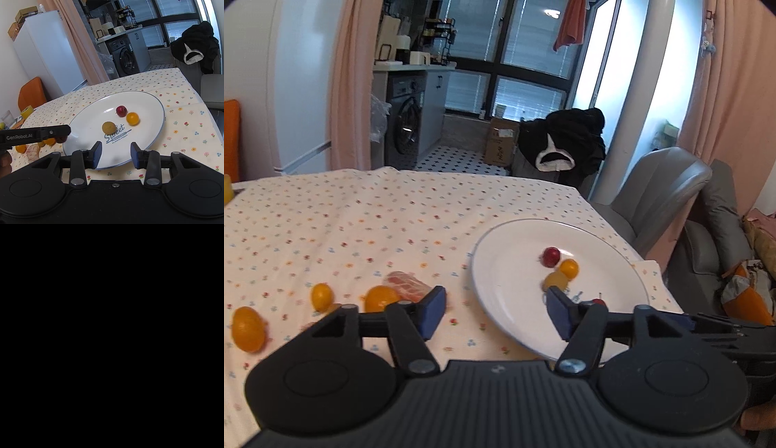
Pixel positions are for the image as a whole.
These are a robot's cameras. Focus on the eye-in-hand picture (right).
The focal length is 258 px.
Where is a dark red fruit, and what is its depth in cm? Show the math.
Position in the image: (551, 256)
Opposite edges: (547, 267), (554, 247)
Size in the image = sqrt((554 - 547)^2 + (267 - 247)^2) = 21 px
Actual size ≈ 2.6 cm
Distance = focal length * actual size / size in the image = 258 * 2.6 / 21 = 31.9 cm
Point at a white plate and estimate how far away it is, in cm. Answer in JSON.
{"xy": [500, 276], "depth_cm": 27.9}
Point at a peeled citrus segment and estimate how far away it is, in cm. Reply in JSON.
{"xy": [407, 284], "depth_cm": 23.1}
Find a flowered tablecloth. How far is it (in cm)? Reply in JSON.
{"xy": [362, 220], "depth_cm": 32.0}
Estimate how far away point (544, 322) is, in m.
0.246
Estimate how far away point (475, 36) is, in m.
2.126
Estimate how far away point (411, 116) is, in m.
1.692
